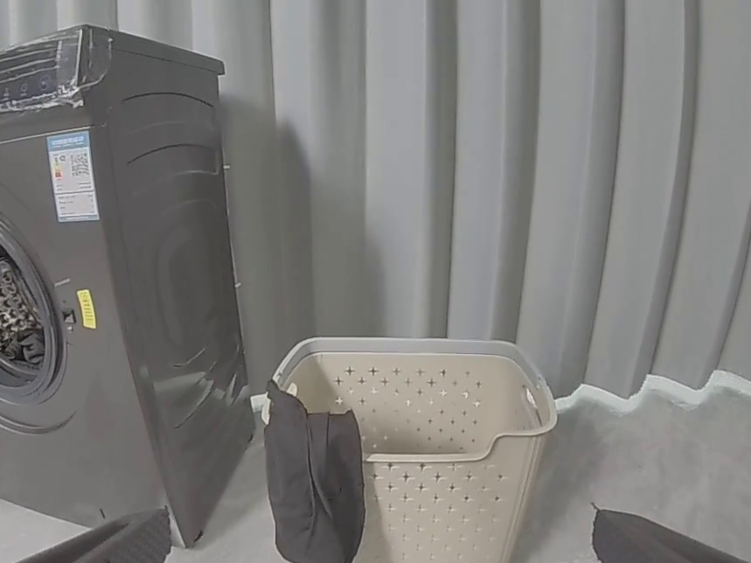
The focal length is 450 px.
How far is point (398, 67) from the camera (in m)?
0.948
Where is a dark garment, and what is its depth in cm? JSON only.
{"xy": [315, 457], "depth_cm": 50.1}
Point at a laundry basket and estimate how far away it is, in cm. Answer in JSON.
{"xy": [455, 415], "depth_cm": 78.9}
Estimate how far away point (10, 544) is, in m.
0.678
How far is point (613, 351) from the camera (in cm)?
111.5
